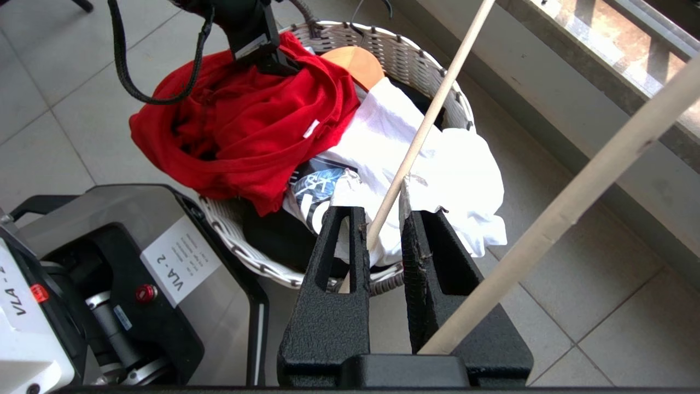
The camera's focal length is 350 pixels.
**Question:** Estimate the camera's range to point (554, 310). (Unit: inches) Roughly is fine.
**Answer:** Maybe 27 in.

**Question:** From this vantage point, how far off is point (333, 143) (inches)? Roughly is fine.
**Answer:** 16 in from the camera.

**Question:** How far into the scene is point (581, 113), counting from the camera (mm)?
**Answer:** Estimated at 598 mm.

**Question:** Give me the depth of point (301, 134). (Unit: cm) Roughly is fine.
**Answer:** Around 38 cm.

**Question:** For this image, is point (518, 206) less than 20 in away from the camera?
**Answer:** Nope

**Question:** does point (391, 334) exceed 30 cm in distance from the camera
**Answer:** Yep

